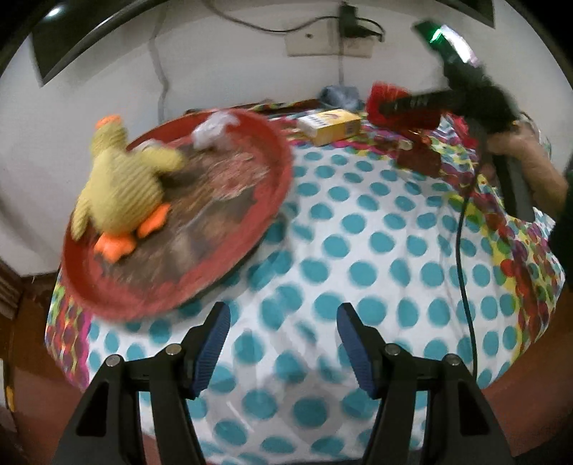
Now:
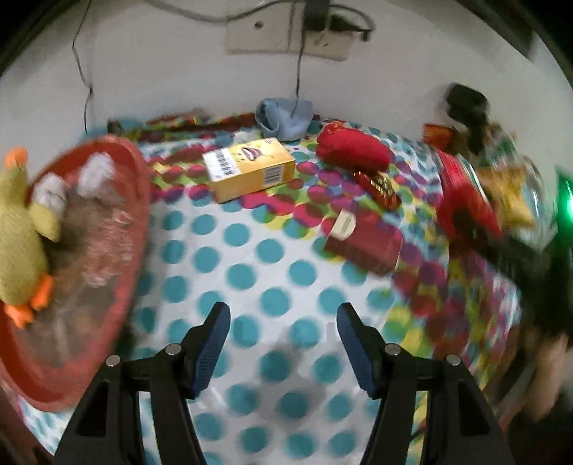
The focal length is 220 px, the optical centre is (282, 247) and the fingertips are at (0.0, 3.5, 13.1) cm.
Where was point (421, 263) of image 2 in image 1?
[456, 173]
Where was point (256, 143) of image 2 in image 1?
[331, 111]
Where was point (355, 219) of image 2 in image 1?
[410, 143]
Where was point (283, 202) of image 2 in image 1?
[360, 144]
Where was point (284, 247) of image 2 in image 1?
[372, 164]
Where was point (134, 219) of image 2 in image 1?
[257, 154]
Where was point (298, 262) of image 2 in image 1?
[384, 170]
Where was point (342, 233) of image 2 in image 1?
[406, 148]
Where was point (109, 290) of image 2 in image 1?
[246, 197]
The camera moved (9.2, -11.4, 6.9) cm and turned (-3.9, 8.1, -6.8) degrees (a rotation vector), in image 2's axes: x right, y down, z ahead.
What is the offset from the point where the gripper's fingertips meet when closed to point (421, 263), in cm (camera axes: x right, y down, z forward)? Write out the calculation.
Match in image 1: (456, 173)
Lens distortion: too large to triangulate
Estimated depth ≈ 19.4 cm
Right of the camera ≈ 14.3 cm
Down from the camera ≈ 1.7 cm
From the fingertips = (right, down, depth) - fingertips = (14.3, 1.7, 19.4) - (0.0, 3.5, 13.1) = (14.3, -1.8, 6.3) cm
Would closing now pinch that exact spot? no
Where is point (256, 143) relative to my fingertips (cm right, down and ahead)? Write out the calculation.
Match in image 1: (331, 111)
Lens distortion: too large to triangulate
Estimated depth ≈ 22.3 cm
Right of the camera ≈ -2.9 cm
Down from the camera ≈ -11.5 cm
From the fingertips = (right, down, depth) - fingertips = (-2.9, -11.5, 22.3) - (0.0, 3.5, 13.1) = (-2.9, -15.0, 9.2) cm
Would closing now pinch that exact spot? no
